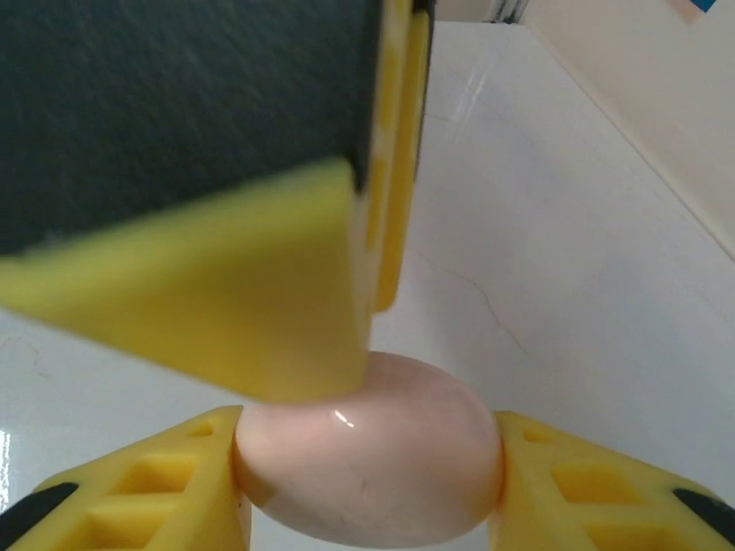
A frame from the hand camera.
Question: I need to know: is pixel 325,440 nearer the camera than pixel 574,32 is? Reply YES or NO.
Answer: YES

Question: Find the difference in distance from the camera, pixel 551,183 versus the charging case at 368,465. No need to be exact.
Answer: approximately 0.39 m

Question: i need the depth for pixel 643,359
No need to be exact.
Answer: approximately 0.36 m

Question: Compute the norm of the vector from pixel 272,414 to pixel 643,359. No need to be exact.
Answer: approximately 0.37 m

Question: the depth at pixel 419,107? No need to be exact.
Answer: approximately 0.08 m

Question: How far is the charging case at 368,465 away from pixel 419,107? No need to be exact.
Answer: approximately 0.06 m

